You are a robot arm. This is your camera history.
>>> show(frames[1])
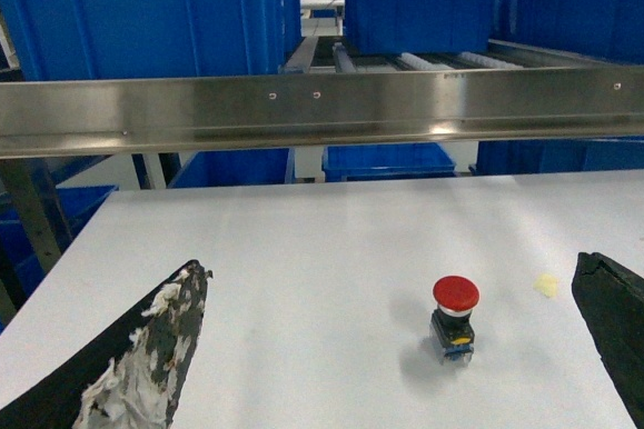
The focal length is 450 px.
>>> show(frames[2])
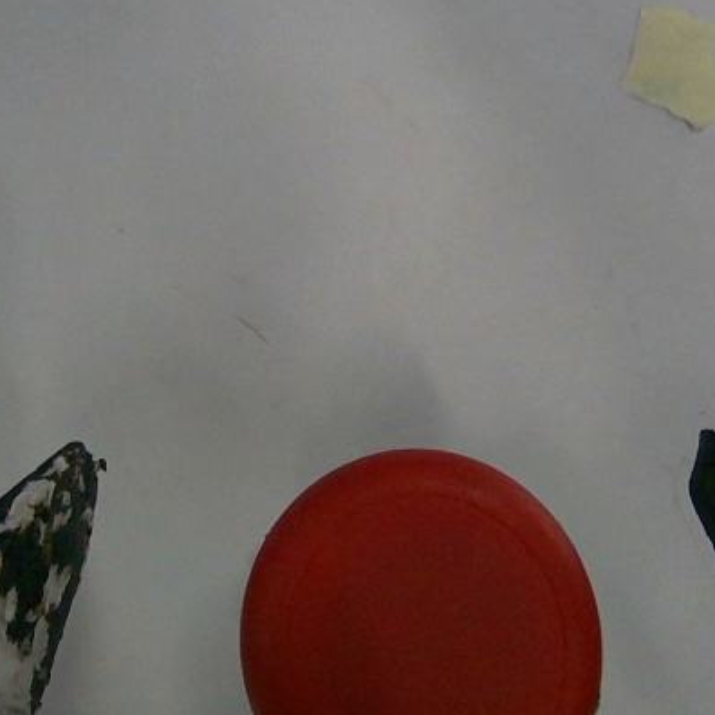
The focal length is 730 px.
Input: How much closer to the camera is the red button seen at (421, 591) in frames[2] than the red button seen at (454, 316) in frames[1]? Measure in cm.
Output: 29 centimetres
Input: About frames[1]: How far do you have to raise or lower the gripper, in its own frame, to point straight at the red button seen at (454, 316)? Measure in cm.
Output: down by 21 centimetres
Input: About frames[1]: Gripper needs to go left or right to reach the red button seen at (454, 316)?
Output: right
